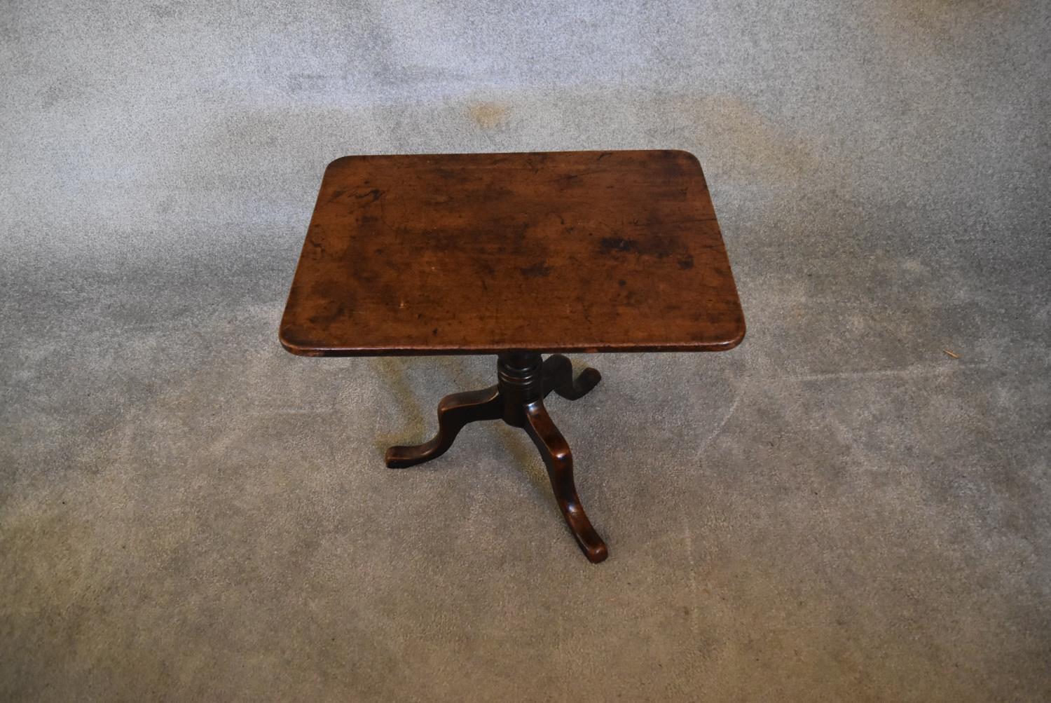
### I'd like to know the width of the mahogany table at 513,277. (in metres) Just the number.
0.7

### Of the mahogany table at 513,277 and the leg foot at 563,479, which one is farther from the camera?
leg foot

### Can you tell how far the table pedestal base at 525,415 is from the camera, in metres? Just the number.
1.6

